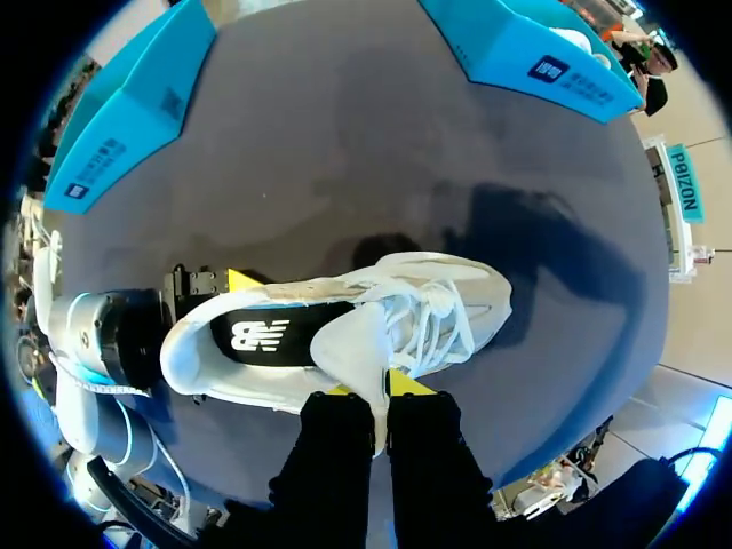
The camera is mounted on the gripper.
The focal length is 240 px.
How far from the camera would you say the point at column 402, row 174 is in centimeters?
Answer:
23
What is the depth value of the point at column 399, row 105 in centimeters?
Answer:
22
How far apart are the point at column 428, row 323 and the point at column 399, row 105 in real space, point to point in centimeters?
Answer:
24
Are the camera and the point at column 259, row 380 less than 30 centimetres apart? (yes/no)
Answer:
Yes.
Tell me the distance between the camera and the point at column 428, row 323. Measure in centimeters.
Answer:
14
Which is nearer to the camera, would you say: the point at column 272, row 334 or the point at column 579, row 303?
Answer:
point at column 272, row 334
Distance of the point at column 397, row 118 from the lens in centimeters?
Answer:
22
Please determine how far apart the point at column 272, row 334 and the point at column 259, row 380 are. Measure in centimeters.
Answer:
4
